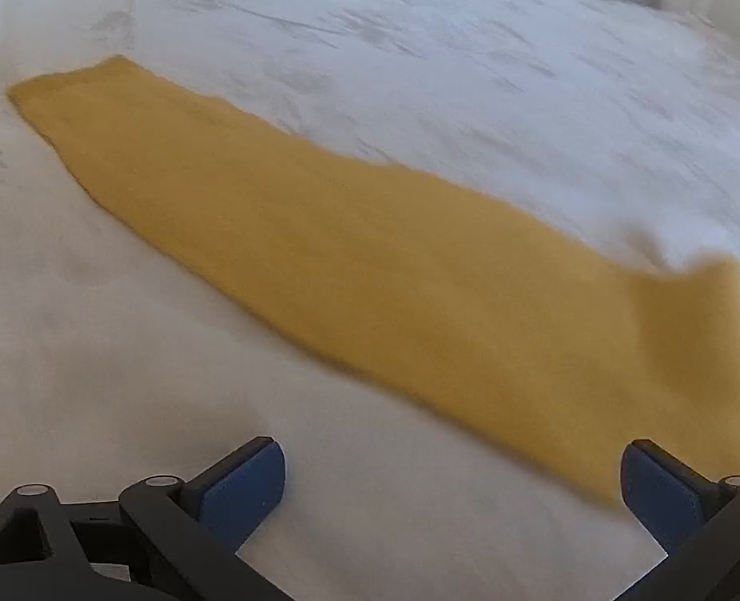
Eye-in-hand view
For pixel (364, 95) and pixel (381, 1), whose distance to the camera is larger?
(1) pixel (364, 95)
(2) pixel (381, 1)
(2) pixel (381, 1)
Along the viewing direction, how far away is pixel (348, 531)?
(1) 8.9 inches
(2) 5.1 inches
(2) 5.1 inches
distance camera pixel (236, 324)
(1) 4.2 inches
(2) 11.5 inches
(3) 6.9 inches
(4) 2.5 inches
(3) 6.9 inches
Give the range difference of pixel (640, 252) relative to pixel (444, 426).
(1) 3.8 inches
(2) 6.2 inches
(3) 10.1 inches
(1) 3.8 inches
